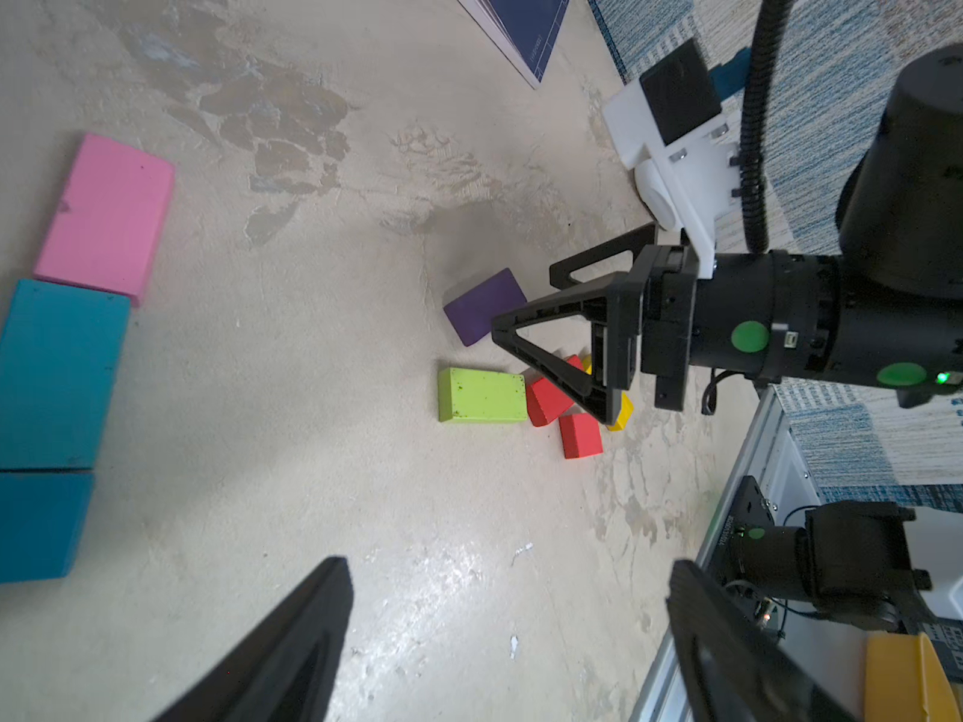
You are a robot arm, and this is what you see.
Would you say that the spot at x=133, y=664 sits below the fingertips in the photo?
yes
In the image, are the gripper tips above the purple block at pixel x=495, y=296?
no
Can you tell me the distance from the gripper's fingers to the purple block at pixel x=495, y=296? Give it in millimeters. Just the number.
201
